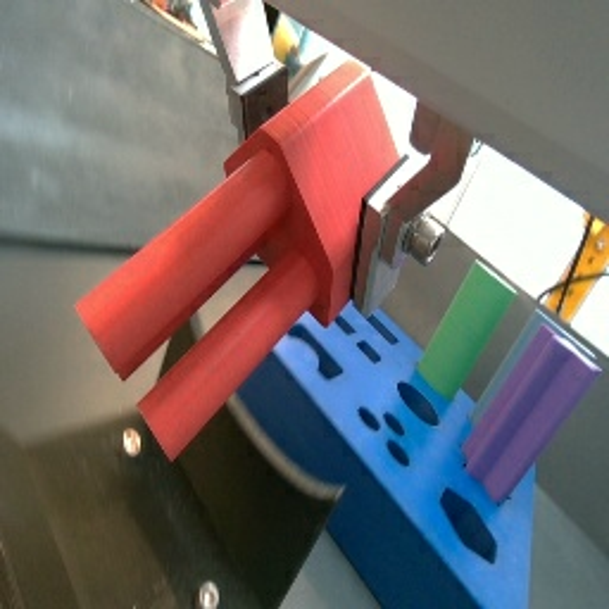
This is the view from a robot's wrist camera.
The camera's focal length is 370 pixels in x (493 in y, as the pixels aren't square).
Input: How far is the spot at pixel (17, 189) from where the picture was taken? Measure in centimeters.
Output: 28.5
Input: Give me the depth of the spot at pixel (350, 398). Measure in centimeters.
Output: 27.5
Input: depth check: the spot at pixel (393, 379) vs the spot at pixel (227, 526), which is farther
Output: spot at pixel (393, 379)
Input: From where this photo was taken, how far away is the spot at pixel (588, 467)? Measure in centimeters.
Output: 44.6
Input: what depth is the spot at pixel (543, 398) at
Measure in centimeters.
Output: 26.3
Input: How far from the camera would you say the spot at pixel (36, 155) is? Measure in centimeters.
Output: 29.8
